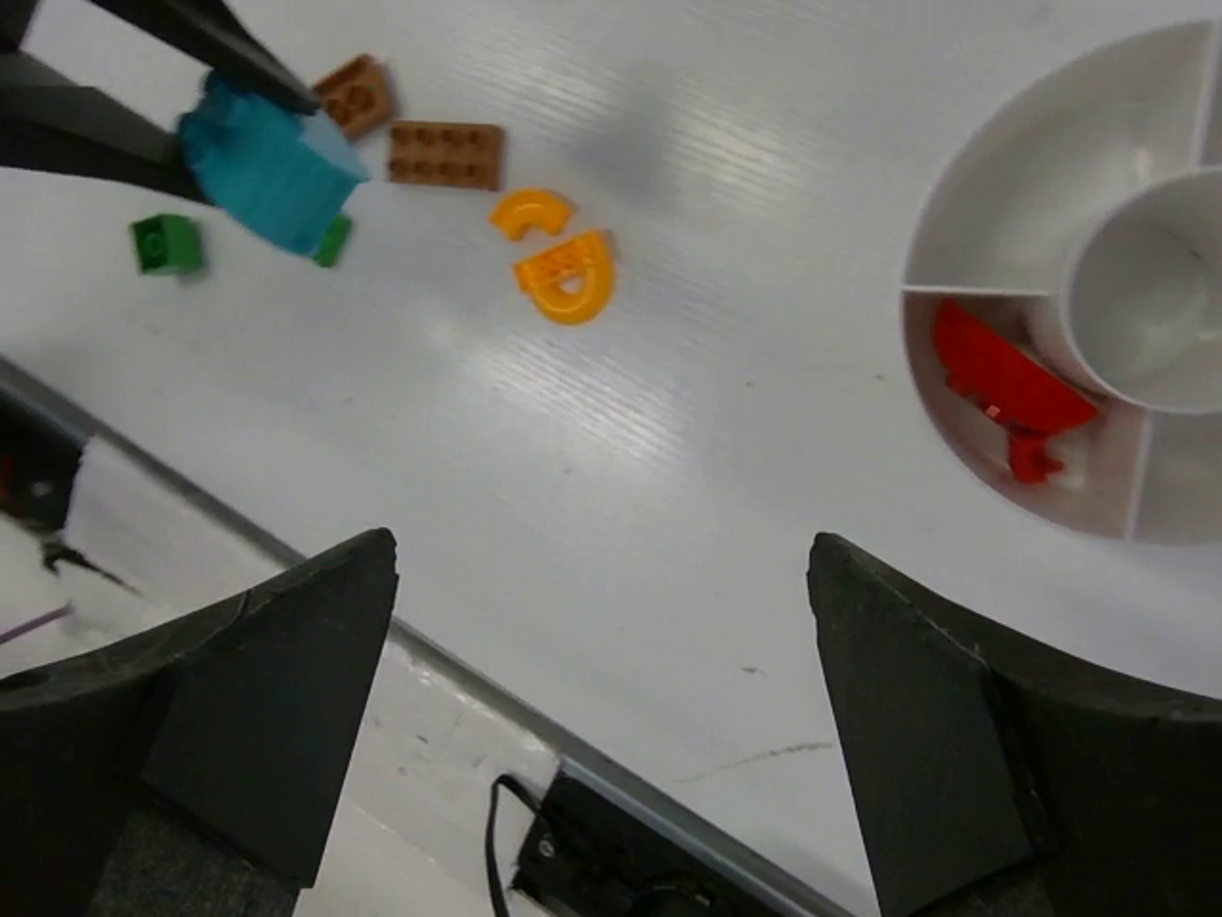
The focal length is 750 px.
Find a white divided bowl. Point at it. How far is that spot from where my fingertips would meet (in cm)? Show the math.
Where the fingertips would meet: pixel (599, 547), depth ≈ 14.9 cm
White divided bowl: pixel (1104, 170), depth ≈ 26.9 cm
Forward = object depth − fingertip depth = 26.9 − 14.9 = 12.0 cm
Right of the fingertips ≈ 17.9 cm
Down from the fingertips ≈ -12.1 cm
Straight-line distance = √(forward² + right² + down²) = √(12.0² + 17.9² + (-12.1)²) = 24.7 cm
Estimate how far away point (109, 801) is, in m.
0.069
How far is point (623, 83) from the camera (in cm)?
35.4
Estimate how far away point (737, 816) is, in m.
0.394
